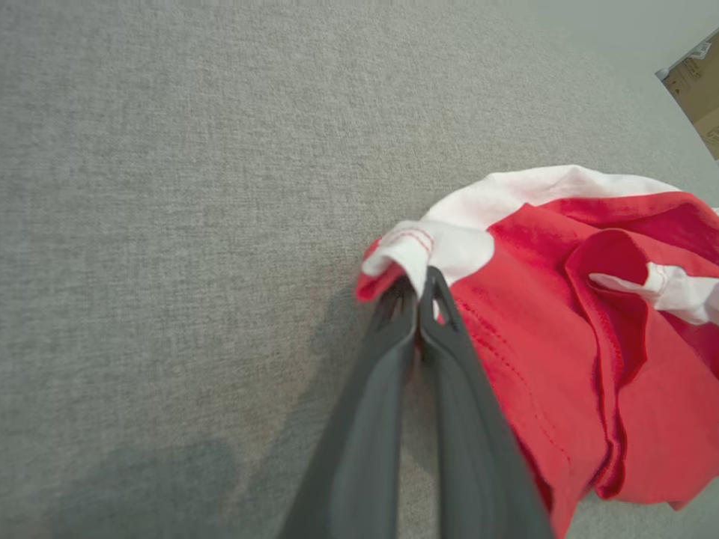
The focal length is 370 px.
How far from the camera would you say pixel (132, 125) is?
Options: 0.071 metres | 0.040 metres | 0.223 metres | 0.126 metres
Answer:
0.126 metres
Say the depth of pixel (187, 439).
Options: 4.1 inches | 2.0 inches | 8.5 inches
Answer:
4.1 inches
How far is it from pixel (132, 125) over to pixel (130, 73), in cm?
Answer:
2.3 centimetres.
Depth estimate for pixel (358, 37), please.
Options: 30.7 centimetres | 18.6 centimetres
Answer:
18.6 centimetres
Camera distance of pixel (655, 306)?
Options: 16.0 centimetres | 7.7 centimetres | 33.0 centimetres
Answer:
16.0 centimetres
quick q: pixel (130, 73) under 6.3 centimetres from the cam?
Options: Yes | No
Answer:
No
